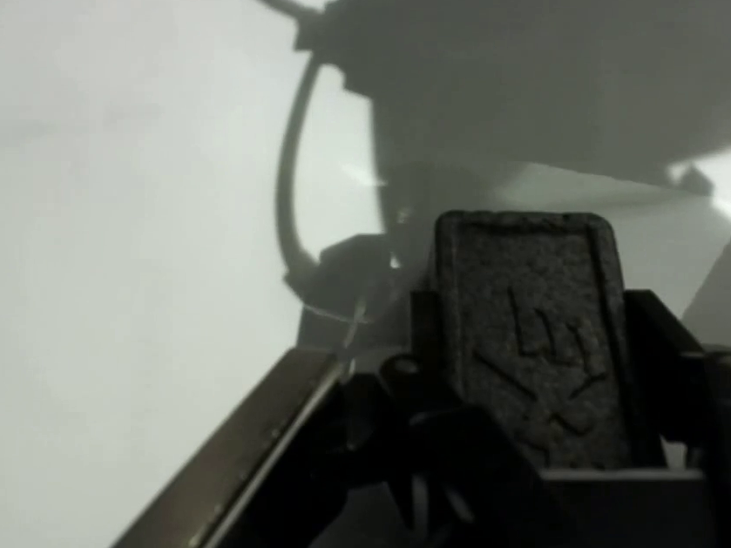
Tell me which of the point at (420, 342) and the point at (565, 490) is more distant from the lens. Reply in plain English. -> The point at (420, 342) is the more distant one.
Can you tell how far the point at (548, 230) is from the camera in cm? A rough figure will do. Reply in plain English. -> 17 cm, roughly.
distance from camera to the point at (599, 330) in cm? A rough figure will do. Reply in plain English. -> Roughly 15 cm from the viewpoint.
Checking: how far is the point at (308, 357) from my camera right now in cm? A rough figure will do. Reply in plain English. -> The camera is 12 cm from the point at (308, 357).
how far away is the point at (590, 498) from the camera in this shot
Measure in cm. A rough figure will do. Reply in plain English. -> Approximately 9 cm.
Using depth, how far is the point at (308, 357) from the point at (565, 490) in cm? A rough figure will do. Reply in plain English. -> approx 5 cm
